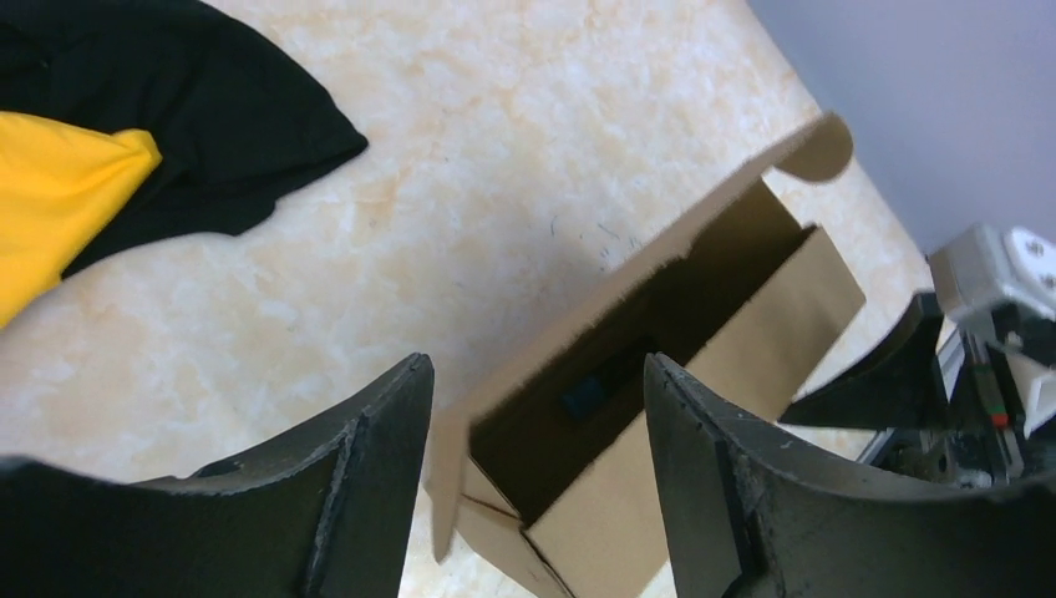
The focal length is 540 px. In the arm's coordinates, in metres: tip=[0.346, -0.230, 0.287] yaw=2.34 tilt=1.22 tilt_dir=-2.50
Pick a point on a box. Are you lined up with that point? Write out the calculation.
Box: pixel (760, 312)
Going straight down, the gripper lands at: (481, 402)
Gap right in the picture ≈ 0.158 m
Gap up in the picture ≈ 0.058 m
Picture right, in the arm's axes = (cos(yaw), sin(yaw)) = (cos(2.34), sin(2.34)) = (-0.696, 0.718)
Picture up, in the arm's axes = (-sin(yaw), cos(yaw)) = (-0.718, -0.696)
Move = gap right · picture right + gap up · picture up = 0.158 · (-0.696, 0.718) + 0.058 · (-0.718, -0.696) = (-0.152, 0.073) m
New position = tip + move = (0.346, -0.230) + (-0.152, 0.073) = (0.194, -0.157) m
Length of the move = √((-0.152)² + 0.073²) = 0.169 m
Lined up (within 0.02 m)? 0.169 ≥ 0.02, so no
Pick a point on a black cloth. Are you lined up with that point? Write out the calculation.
Black cloth: pixel (115, 65)
Going straight down, the gripper lands at: (481, 402)
Gap right in the picture ≈ -0.226 m
Gap up in the picture ≈ 0.238 m
Picture right, in the arm's axes = (cos(yaw), sin(yaw)) = (cos(2.34), sin(2.34)) = (-0.696, 0.718)
Picture up, in the arm's axes = (-sin(yaw), cos(yaw)) = (-0.718, -0.696)
Move = gap right · picture right + gap up · picture up = -0.226 · (-0.696, 0.718) + 0.238 · (-0.718, -0.696) = (-0.014, -0.328) m
New position = tip + move = (0.346, -0.230) + (-0.014, -0.328) = (0.332, -0.558) m
Length of the move = √((-0.014)² + (-0.328)²) = 0.328 m
Lined up (within 0.02 m)? 0.328 ≥ 0.02, so no
